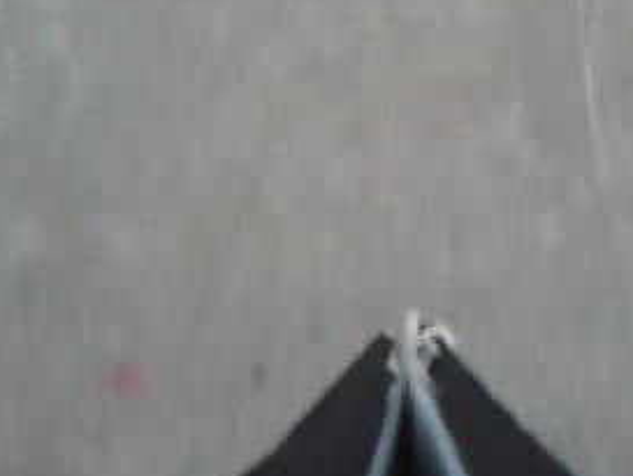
How much farther than the spot at pixel 110,386 is the spot at pixel 453,163 from the camera?
[A] 0.123 m [B] 0.186 m [C] 0.081 m [D] 0.054 m
Answer:
[C]
Let me know the depth of the spot at pixel 75,228.
[A] 0.731 m [B] 0.357 m
Answer:
[B]
depth check: the spot at pixel 355,29 vs the spot at pixel 100,377, which is farther
[A] the spot at pixel 355,29 [B] the spot at pixel 100,377
Answer:
[A]
Which of these is closer to the viewer: the spot at pixel 226,282 or the spot at pixel 82,56?
[A] the spot at pixel 226,282 [B] the spot at pixel 82,56
Answer:
[A]
The spot at pixel 75,228 from the spot at pixel 82,56, distance?
[A] 0.124 m [B] 0.061 m [C] 0.030 m [D] 0.252 m
Answer:
[A]
